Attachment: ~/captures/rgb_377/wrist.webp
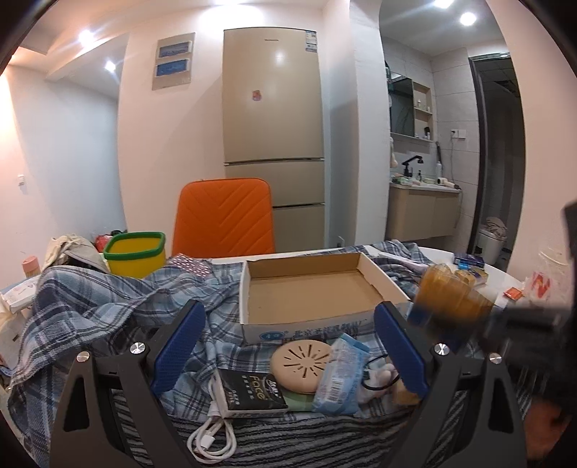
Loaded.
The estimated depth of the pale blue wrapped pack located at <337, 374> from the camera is 17.1cm.
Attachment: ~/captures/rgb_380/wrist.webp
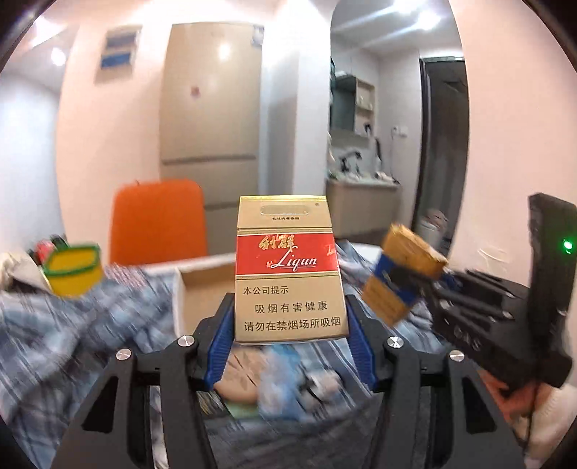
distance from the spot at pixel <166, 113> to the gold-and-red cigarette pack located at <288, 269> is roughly 109.3cm
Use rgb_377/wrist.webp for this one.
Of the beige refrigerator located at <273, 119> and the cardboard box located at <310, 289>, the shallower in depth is the cardboard box.
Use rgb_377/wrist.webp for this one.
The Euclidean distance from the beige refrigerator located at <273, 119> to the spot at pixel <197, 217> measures 64.5cm.
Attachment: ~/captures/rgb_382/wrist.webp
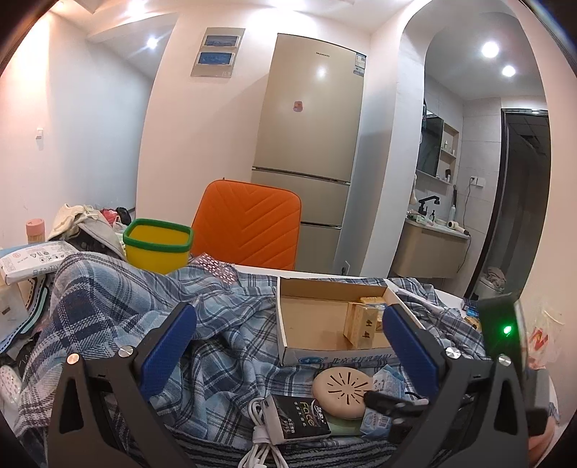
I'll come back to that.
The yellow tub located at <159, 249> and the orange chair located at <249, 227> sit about 38.5cm from each other.
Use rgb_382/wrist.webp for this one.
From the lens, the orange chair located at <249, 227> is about 70.2cm away.
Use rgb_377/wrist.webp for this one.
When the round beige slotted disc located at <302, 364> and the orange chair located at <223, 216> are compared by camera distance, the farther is the orange chair.
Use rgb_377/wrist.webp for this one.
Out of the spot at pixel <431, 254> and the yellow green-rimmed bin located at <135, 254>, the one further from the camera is the spot at pixel <431, 254>.
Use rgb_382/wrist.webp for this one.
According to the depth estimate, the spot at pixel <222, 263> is 47.1cm from the camera.
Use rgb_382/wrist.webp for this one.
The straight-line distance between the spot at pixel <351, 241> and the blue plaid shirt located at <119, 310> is 158.0cm.
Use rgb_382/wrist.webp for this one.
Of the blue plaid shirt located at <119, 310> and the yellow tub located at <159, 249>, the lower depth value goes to the blue plaid shirt.
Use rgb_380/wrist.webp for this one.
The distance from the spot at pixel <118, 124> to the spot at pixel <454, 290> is 178.7cm.
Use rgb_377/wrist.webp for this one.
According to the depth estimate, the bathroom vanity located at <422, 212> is 142.3cm from the camera.
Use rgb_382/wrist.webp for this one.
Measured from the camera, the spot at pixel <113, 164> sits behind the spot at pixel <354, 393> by 204.6cm.
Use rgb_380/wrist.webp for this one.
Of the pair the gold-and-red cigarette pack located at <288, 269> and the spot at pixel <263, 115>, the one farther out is the spot at pixel <263, 115>.
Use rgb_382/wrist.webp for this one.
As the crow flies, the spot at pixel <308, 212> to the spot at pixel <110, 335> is 110.6cm.
